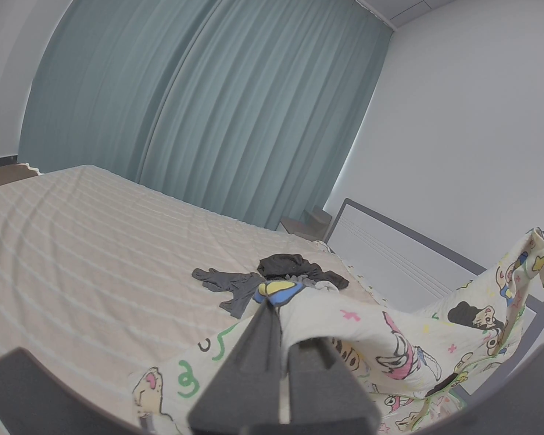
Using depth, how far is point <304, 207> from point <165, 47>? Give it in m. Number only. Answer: 1.90
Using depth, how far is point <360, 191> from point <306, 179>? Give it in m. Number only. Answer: 0.53
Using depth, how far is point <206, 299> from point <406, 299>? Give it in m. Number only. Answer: 0.91
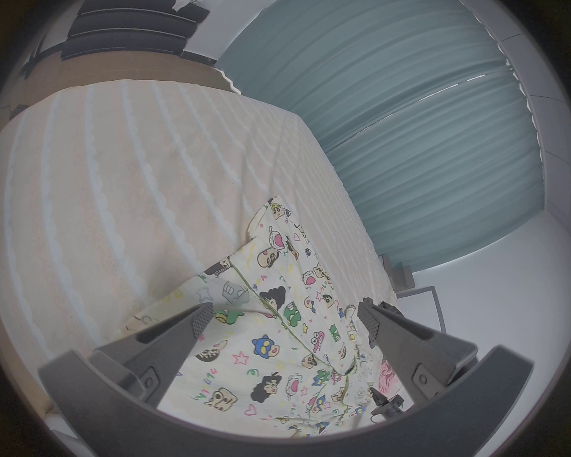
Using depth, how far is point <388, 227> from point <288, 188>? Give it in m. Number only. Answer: 1.40
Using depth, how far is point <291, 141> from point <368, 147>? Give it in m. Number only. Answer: 0.89
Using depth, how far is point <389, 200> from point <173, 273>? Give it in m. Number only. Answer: 1.59
